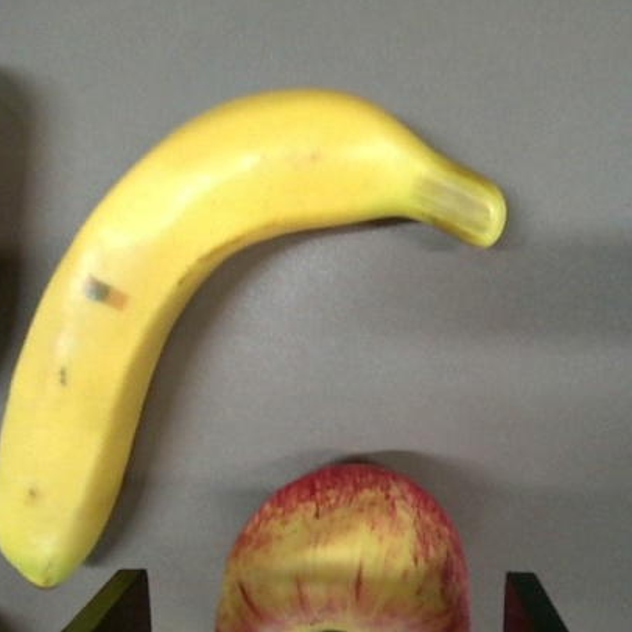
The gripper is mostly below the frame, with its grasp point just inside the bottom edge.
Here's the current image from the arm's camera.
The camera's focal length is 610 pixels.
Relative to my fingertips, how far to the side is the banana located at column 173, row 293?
43mm to the left
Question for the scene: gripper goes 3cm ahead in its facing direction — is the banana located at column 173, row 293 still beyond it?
nope
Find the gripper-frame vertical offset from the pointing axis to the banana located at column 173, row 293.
85mm up
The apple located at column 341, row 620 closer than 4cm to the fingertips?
yep
